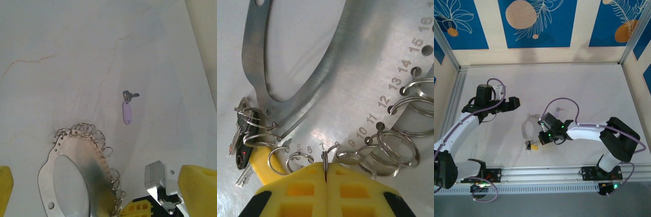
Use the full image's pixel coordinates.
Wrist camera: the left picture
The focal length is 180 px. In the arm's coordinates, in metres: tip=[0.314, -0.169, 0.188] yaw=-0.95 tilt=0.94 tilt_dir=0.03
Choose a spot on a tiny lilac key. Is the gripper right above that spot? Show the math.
Tiny lilac key: at (127, 111)
Where the gripper would land: (14, 167)
Gap right in the picture: about 0.212 m
Gap up in the picture: about 0.107 m
Picture right, in the arm's axes = (cos(yaw), sin(yaw)) = (cos(-0.95), sin(-0.95)) = (0.582, -0.813)
Picture up, in the arm's axes = (-sin(yaw), cos(yaw)) = (0.813, 0.582)
Move = gap right * picture right + gap up * picture up = 0.212 * (0.582, -0.813) + 0.107 * (0.813, 0.582) = (0.210, -0.110) m
New position = tip + move = (0.314, -0.169) + (0.210, -0.110) = (0.524, -0.279) m
Length of the move = sqrt(0.210^2 + (-0.110)^2) = 0.237 m
Lined up (within 0.02 m)? 0.237 >= 0.02, so no
